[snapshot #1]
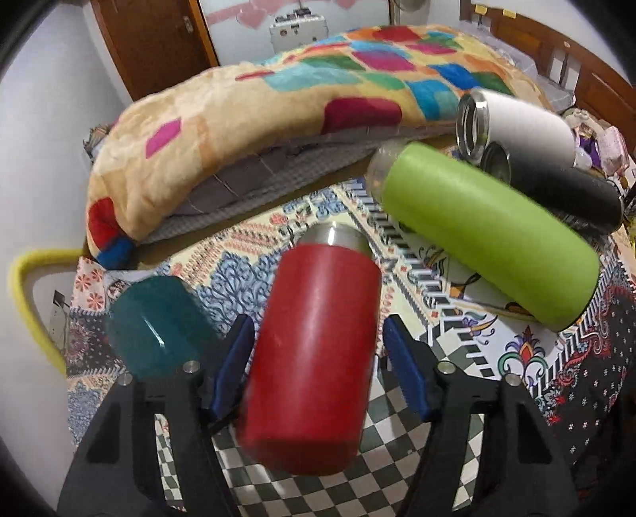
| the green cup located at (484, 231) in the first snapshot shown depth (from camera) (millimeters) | 117 |
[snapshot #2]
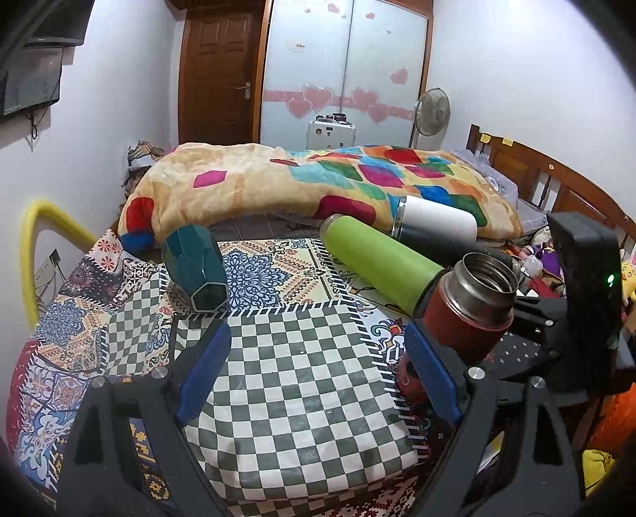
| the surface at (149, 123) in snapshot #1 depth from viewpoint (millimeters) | 392 |
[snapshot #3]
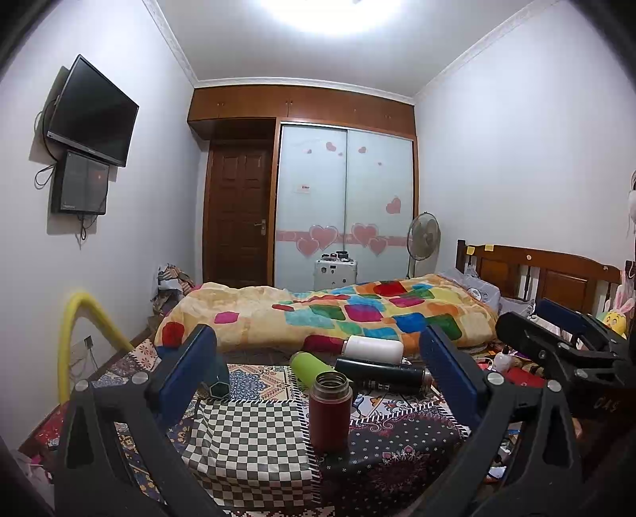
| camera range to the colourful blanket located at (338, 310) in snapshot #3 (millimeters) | 1025 |
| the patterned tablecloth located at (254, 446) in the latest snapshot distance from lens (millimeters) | 281 |
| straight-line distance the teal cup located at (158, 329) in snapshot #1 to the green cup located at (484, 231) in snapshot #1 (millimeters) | 186 |
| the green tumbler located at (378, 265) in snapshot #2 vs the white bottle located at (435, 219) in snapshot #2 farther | white bottle |
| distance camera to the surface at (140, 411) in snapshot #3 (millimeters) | 49 |
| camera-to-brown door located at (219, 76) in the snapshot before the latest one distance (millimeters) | 1891 |
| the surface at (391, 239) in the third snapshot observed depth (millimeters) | 2498 |
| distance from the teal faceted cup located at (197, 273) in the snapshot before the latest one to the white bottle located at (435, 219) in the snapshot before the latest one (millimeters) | 330 |
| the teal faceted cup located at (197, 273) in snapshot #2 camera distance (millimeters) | 220 |
